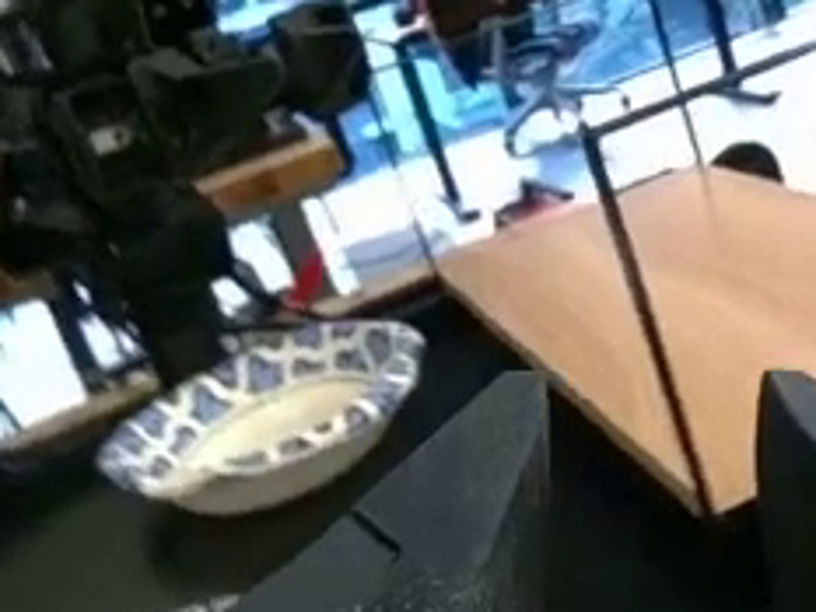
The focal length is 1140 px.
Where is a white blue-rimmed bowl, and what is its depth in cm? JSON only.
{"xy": [229, 466], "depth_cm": 55.2}
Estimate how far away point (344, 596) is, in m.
0.065
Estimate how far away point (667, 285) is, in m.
0.569
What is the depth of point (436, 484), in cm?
8.0
